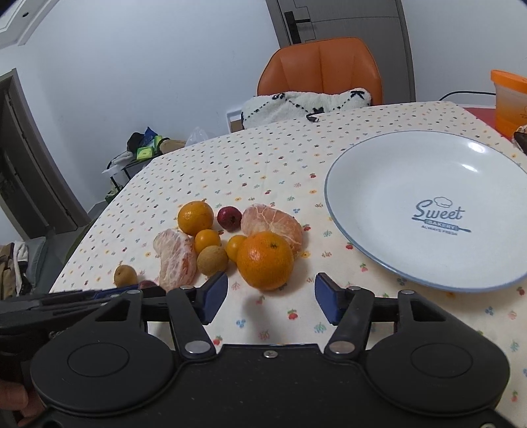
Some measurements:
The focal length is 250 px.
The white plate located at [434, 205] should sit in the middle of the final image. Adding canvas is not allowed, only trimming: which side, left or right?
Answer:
Left
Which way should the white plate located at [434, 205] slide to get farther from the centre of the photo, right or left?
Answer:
Right
